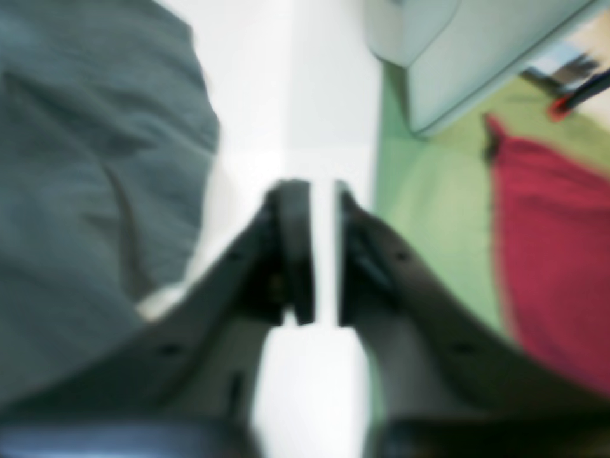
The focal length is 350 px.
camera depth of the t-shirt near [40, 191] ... 248 mm
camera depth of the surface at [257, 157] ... 328 mm
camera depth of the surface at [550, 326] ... 418 mm
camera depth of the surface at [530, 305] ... 416 mm
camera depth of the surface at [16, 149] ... 250 mm
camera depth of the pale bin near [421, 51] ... 433 mm
